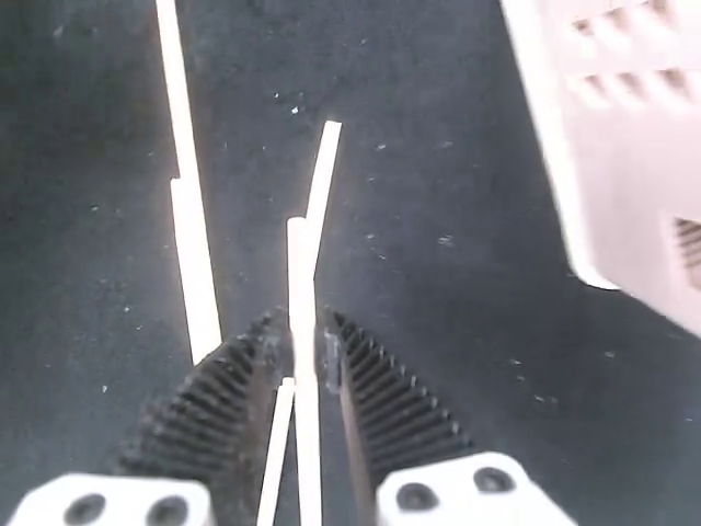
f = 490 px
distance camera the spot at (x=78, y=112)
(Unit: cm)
approximately 15.5 cm
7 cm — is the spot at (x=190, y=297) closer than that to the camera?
no
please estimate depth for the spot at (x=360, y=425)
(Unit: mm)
approximately 93 mm
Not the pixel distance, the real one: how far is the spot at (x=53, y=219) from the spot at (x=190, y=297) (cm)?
approximately 5.0 cm
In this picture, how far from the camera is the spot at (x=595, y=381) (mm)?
approximately 209 mm
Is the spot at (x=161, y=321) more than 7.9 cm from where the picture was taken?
yes
